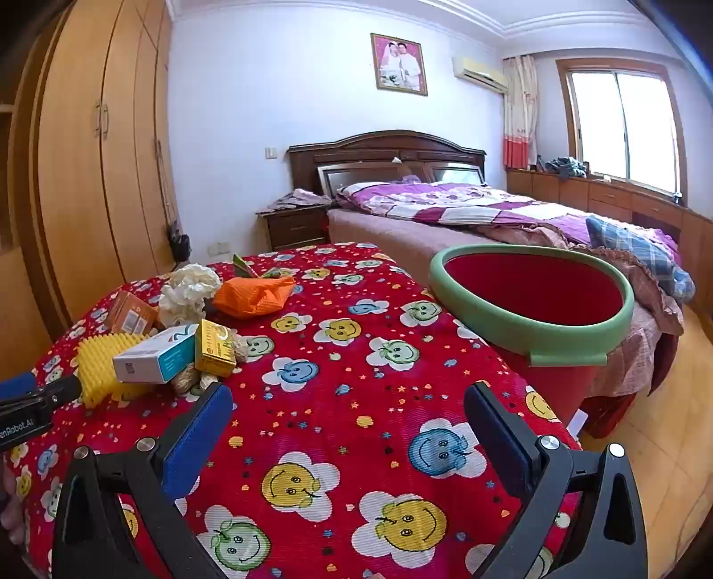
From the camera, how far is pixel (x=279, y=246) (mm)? About 1765 millimetres.
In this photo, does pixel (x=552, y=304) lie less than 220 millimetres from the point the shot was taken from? No
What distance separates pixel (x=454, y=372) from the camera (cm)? Roughly 16.3 centimetres from the viewpoint.
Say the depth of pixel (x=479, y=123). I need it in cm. I'd estimate 234.4 centimetres.
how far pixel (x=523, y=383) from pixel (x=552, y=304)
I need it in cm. Roughly 26.3 centimetres.
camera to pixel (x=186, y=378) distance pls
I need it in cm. Somewhere near 17.0 centimetres.
